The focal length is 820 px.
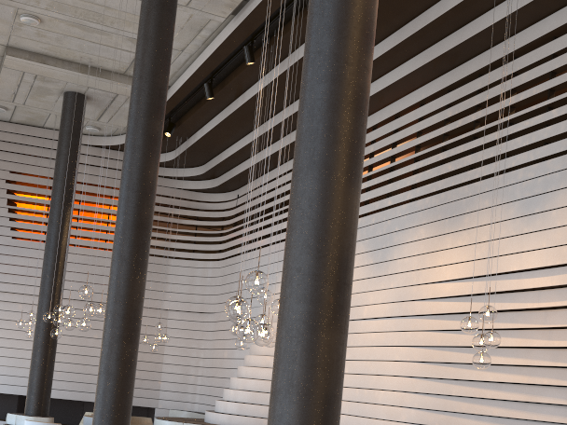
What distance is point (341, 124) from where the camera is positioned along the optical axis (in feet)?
14.2

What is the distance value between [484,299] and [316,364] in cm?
493

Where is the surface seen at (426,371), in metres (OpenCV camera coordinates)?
(1.65, 1.82, 9.31)

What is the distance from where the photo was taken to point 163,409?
1598 centimetres

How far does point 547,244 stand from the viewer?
25.4 ft

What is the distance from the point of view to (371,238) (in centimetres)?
1093

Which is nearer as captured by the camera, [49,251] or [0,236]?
[49,251]

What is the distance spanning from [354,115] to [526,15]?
4800 mm

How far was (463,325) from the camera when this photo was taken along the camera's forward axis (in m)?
7.46

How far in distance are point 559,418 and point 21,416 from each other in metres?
8.27

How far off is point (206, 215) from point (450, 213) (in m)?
8.39

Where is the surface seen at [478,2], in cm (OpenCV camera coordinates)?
(198, -210, 870)

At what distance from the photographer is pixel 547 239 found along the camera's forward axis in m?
7.76

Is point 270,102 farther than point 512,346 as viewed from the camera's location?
Yes

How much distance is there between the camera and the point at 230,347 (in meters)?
14.9

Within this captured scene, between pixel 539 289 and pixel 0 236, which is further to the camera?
pixel 0 236

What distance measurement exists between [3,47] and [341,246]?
388 inches

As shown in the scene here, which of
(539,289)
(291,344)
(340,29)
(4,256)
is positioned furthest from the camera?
(4,256)

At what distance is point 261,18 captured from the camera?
10363mm

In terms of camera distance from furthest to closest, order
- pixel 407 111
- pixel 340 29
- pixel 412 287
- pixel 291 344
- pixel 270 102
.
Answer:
pixel 270 102 → pixel 407 111 → pixel 412 287 → pixel 340 29 → pixel 291 344

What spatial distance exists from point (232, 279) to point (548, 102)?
27.6ft

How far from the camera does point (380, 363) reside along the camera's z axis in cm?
1004

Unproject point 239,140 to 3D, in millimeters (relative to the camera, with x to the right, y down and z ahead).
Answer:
(-776, -1244, 14677)
